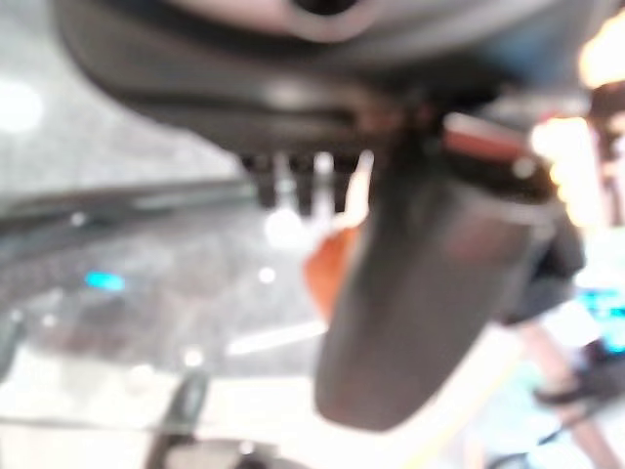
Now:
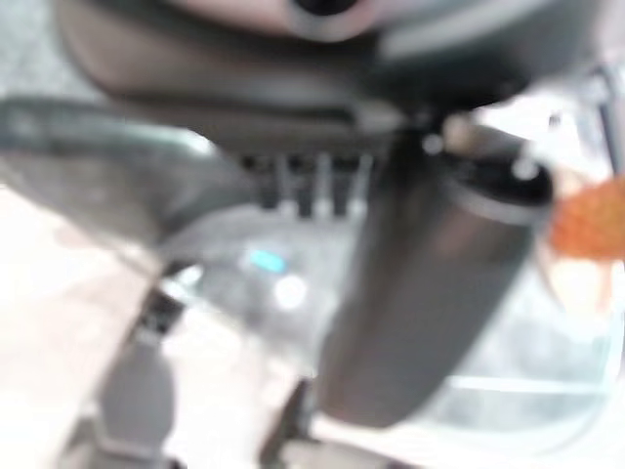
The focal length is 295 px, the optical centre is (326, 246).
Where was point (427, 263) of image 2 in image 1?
on the gripper
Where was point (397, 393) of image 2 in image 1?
on the gripper
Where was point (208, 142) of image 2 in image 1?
on the gripper
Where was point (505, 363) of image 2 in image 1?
hidden
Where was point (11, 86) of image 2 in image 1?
out of view
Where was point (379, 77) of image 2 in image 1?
on the gripper
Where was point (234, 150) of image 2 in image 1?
on the gripper
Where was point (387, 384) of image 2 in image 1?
on the gripper
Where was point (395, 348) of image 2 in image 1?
on the gripper
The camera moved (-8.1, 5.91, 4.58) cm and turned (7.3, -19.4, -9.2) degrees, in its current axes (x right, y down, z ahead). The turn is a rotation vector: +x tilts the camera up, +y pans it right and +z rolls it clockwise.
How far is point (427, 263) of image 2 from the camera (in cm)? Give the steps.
In image 1: it moves with the camera, so can't triangulate
Depth ≈ 4.9 cm
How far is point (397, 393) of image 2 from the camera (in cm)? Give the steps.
In image 1: it moves with the camera, so can't triangulate
Depth ≈ 7.5 cm
